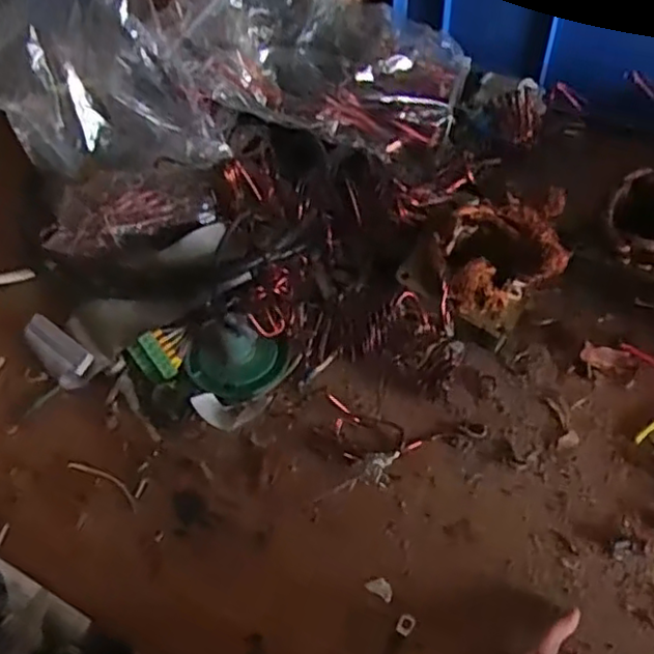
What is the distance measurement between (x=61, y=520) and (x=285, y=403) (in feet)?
0.480

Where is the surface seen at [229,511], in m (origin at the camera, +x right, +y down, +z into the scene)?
(-0.056, 0.107, 0.386)

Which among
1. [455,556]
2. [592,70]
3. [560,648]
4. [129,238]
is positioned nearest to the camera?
[560,648]

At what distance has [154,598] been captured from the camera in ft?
1.165

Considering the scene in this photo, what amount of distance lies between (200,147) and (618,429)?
0.349 m

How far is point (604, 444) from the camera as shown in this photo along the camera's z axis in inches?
15.75

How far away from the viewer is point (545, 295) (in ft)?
1.575

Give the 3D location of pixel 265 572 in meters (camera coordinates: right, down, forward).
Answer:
(-0.034, 0.135, 0.363)

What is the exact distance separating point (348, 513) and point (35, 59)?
1.190 ft

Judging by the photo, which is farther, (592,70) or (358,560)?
(592,70)

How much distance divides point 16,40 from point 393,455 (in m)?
0.380

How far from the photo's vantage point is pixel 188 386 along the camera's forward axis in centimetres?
43.2

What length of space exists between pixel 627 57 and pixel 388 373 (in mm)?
343

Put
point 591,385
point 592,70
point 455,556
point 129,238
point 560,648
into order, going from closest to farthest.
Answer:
point 560,648, point 455,556, point 591,385, point 129,238, point 592,70

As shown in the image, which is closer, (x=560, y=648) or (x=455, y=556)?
(x=560, y=648)

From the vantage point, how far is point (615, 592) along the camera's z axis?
0.340m

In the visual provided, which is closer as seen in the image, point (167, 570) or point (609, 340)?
point (167, 570)

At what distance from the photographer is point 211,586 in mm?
359

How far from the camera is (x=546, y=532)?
36.4 cm

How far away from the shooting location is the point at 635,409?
0.414m

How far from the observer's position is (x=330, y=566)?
0.360m

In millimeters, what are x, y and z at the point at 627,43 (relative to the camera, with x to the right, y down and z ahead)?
(238, -222, 567)

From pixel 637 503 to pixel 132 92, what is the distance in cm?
41.9
